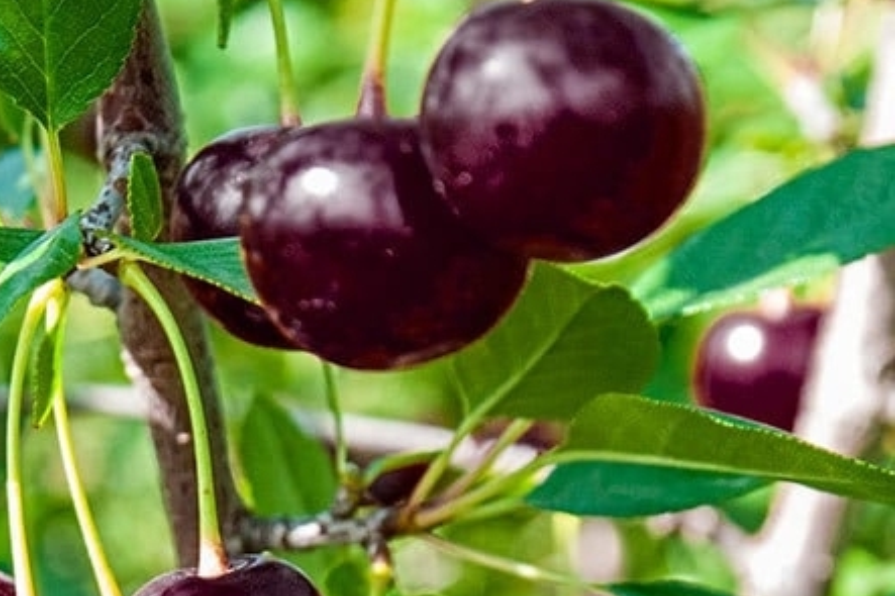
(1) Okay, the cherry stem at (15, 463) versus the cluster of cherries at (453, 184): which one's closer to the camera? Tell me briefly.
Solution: Looks like the cluster of cherries.
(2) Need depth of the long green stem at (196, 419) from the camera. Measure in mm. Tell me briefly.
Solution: About 309 mm.
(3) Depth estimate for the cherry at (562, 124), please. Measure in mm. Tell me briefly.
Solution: That's 253 mm.
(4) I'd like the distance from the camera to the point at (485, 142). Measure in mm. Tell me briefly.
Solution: I'd estimate 255 mm.
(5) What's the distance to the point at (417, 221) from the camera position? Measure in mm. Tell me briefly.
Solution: I'd say 265 mm.
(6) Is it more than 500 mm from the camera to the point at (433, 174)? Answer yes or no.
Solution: no
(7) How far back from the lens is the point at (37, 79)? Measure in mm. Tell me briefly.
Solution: It's 300 mm away.
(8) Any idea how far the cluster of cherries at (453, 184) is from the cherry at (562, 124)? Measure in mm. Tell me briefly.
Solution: About 11 mm, straight-line.
